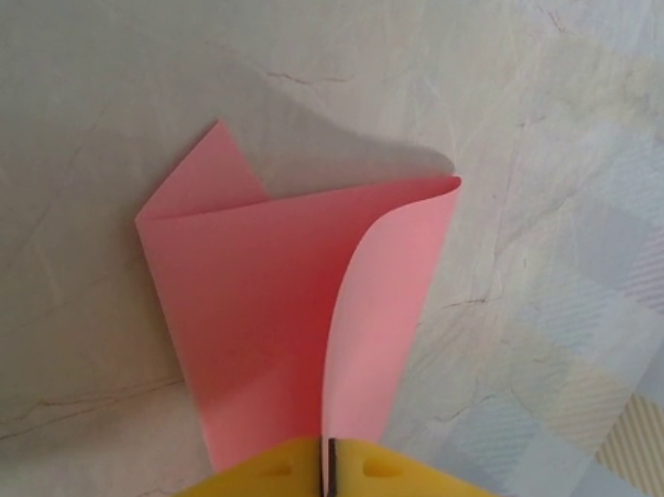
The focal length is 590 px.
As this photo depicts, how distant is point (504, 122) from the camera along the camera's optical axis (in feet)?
0.460

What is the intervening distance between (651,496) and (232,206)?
0.666m

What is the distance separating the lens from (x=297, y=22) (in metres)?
0.083

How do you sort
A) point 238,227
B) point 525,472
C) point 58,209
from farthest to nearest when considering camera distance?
point 525,472
point 238,227
point 58,209

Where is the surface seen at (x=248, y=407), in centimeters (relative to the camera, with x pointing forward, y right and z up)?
(11.1, -1.6, -3.0)

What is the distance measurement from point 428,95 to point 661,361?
61.4 centimetres

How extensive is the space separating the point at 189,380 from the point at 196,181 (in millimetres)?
37

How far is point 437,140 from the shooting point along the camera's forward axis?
0.403 ft

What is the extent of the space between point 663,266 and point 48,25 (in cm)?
40.5

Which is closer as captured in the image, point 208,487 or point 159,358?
point 208,487

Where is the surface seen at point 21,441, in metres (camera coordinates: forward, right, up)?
(0.081, -0.044, -0.027)

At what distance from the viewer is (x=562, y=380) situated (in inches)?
12.37

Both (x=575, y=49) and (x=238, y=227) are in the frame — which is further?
(x=575, y=49)

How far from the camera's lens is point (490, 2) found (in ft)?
0.376

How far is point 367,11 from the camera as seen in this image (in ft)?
0.302

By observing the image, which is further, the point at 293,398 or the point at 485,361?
the point at 485,361

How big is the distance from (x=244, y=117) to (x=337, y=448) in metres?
0.050

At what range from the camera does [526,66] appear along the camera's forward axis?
136mm

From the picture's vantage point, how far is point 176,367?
0.097m

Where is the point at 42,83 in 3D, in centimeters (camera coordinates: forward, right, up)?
(6.2, -3.1, 1.8)

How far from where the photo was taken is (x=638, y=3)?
0.166m

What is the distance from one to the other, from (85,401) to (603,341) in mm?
332

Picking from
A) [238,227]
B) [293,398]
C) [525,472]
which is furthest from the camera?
[525,472]
